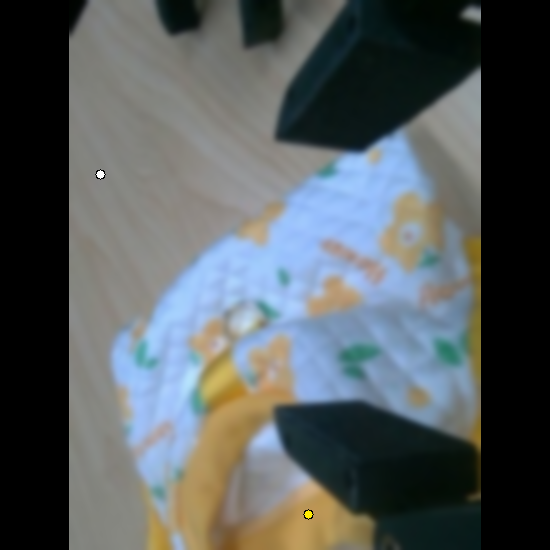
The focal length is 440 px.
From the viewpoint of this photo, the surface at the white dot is 13.0 inches away.
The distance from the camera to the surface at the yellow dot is 6.7 inches.
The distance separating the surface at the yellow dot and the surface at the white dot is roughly 10.9 inches.
